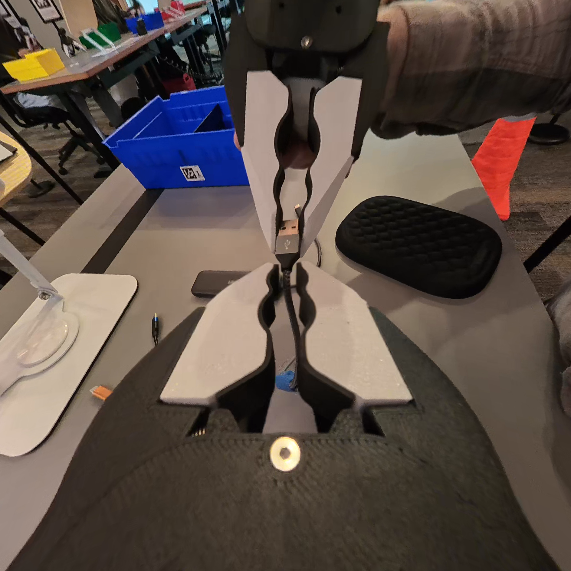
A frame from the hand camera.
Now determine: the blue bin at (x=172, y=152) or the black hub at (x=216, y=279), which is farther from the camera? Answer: the blue bin
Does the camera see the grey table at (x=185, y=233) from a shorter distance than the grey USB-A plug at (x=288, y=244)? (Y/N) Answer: N
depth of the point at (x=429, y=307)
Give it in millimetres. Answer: roughly 267 millimetres
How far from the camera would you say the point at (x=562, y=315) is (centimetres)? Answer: roughly 22.3 centimetres
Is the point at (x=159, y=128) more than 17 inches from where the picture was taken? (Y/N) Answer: Y
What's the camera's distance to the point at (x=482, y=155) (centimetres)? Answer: roughly 115.2 centimetres
